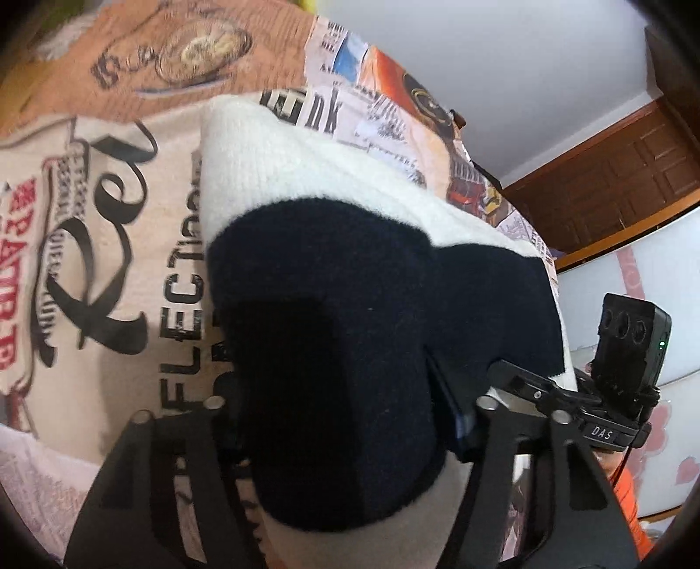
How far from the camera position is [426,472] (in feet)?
0.273

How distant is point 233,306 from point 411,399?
0.229ft

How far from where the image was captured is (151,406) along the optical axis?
9.5 centimetres

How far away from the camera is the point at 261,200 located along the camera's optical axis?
0.096 metres

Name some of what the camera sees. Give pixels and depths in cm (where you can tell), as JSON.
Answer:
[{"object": "navy panel", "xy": [350, 349], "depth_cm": 8.6}, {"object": "table", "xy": [110, 261]}, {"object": "wooden door", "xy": [613, 174]}]

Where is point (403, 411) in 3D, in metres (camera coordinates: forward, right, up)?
(0.084, 0.018, -0.044)

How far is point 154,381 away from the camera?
0.101 metres

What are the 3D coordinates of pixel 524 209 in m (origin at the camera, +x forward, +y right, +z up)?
(1.825, 1.435, 0.607)

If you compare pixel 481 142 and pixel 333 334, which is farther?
pixel 481 142

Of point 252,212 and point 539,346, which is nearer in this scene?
point 252,212

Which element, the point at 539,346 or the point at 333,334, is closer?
the point at 333,334

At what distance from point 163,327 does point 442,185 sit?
27.0 cm

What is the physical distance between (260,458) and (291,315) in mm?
49

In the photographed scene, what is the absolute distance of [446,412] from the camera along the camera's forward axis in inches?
3.08

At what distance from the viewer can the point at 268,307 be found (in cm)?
8.5

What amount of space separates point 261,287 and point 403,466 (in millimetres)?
80

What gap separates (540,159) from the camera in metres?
1.656

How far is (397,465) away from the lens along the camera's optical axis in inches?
3.04
